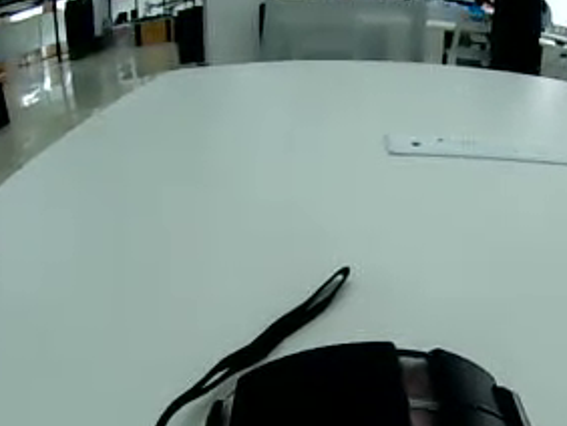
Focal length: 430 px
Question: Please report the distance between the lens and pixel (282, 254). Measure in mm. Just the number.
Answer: 264

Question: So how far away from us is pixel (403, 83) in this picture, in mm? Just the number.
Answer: 696

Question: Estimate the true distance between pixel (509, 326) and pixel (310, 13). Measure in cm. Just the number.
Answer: 110.2

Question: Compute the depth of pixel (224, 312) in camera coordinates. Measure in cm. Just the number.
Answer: 22.1

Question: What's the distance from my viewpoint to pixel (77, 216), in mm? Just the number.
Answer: 335

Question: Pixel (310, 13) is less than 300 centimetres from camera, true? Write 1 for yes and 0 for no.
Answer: 1

